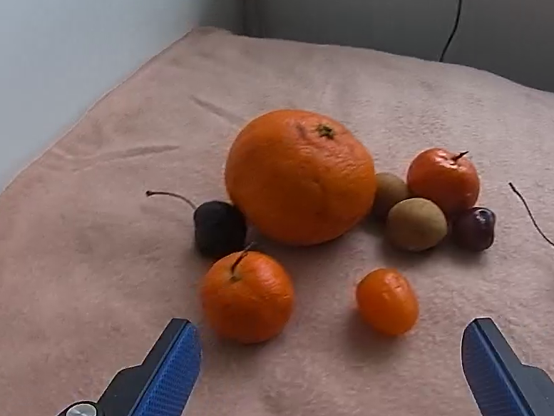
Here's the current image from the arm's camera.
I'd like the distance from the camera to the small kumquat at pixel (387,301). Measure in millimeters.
Approximately 172 millimeters.

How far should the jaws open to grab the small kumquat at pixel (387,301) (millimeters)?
25 millimeters

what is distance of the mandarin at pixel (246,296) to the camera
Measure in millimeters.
Approximately 160 millimeters.

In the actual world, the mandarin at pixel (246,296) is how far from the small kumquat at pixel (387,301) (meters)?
Around 0.056 meters, point to point.

